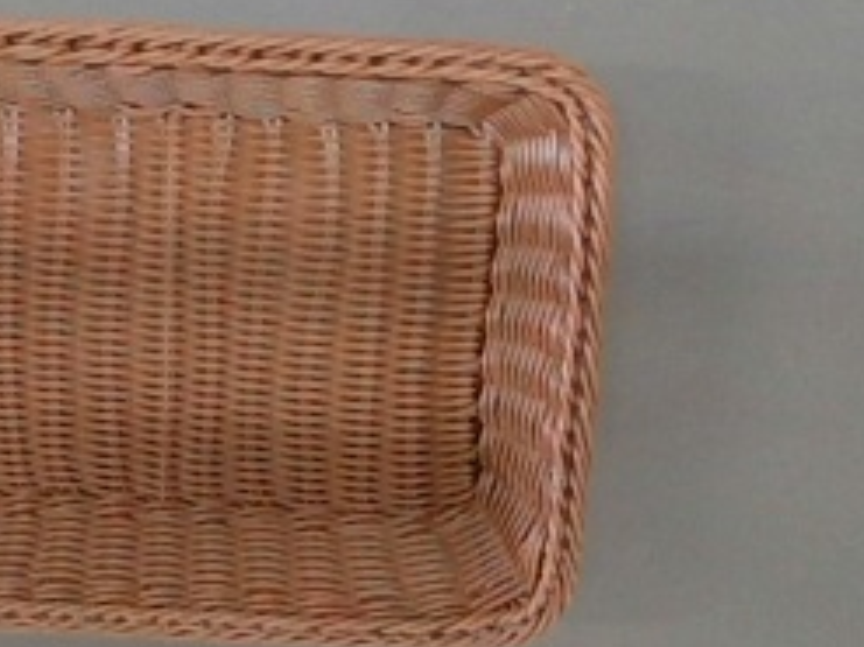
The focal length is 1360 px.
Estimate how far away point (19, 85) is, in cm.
53.7
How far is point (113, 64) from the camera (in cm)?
50.2
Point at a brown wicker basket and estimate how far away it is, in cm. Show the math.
Pixel: (145, 330)
Opposite edges: (126, 632), (159, 31)
Apparent size = √((159 - 126)² + (632 - 31)²) = 602 px
Physical size ≈ 24.0 cm
Distance from the camera = focal length · physical size / apparent size = 1360 · 24.0 / 602 = 54.2 cm
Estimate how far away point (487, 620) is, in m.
0.55
